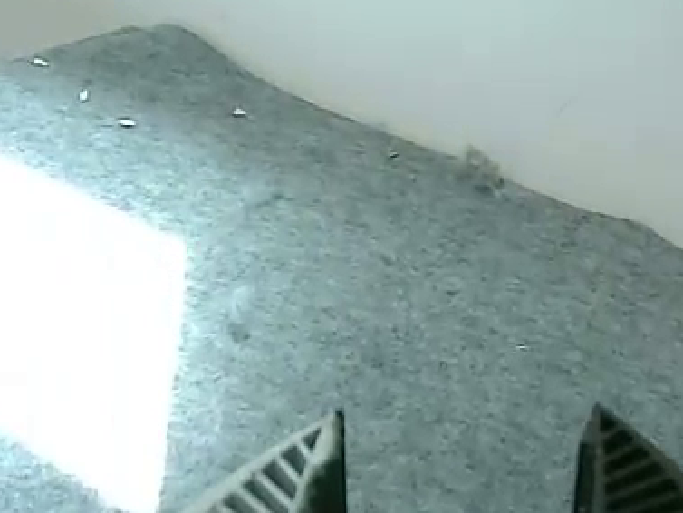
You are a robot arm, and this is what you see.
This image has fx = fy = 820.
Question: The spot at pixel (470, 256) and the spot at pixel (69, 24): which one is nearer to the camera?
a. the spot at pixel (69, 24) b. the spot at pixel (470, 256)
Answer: b

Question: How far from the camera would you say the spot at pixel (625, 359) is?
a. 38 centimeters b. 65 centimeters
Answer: a

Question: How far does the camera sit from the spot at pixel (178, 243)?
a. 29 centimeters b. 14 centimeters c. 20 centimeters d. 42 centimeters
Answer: d

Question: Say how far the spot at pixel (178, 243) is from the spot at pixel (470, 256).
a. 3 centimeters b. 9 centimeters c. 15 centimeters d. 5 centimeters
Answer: c

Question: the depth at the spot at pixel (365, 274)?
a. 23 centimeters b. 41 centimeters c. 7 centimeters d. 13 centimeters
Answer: b

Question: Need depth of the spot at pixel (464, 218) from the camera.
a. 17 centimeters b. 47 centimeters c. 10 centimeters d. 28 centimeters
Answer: b

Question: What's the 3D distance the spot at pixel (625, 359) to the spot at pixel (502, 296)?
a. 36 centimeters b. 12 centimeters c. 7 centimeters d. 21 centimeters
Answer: c

